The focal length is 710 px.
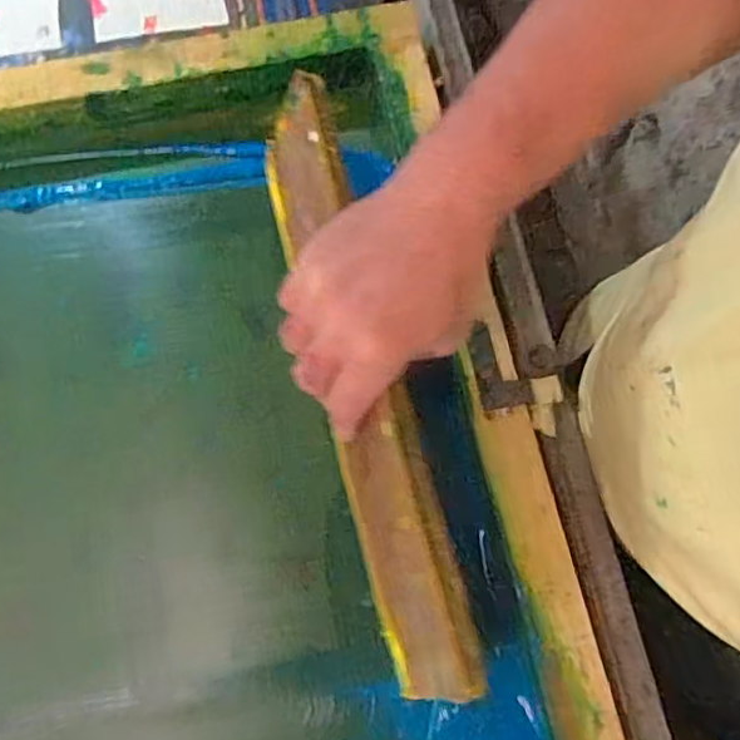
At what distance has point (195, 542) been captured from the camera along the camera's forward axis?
48.3cm

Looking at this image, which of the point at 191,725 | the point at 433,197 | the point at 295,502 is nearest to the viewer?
the point at 433,197

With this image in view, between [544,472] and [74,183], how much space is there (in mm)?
417

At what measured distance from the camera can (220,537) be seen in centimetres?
48.6

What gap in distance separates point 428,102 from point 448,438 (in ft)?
0.88

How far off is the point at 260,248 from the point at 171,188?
0.09 metres

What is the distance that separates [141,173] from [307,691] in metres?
0.41

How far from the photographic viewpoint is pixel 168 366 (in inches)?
20.21

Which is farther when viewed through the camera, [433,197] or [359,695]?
[359,695]

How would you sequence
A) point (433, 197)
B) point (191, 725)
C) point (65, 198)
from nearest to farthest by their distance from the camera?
point (433, 197), point (191, 725), point (65, 198)

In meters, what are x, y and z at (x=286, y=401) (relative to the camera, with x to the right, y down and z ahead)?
(-0.061, 0.023, 0.509)

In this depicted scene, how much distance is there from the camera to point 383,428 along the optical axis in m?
0.39

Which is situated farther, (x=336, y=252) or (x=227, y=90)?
(x=227, y=90)

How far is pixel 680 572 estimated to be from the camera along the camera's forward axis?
16.06 inches

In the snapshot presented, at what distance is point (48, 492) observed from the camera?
0.49 metres

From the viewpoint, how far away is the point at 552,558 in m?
0.44

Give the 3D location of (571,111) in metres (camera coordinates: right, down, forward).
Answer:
(0.106, -0.137, 0.377)

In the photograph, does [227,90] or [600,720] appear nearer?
[600,720]

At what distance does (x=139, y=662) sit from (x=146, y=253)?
0.29 meters

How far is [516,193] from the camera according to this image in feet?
1.26

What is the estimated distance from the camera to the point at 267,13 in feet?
2.04

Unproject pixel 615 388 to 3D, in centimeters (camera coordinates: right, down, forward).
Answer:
(15.5, 1.2, 44.7)

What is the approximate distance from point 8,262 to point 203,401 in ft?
0.62
